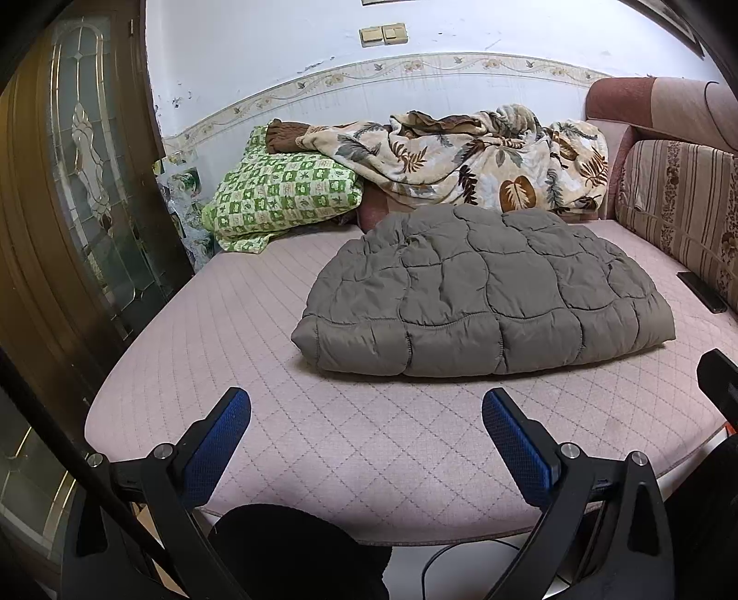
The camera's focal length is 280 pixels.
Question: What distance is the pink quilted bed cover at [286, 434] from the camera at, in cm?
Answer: 28.3 cm

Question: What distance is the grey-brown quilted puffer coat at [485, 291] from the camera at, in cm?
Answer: 28.6 cm

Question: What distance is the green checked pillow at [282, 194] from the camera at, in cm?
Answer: 71.3 cm

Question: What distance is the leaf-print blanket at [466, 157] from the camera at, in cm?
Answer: 69.1 cm

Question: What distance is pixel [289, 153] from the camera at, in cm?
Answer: 76.6 cm

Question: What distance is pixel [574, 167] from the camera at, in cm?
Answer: 64.3 cm

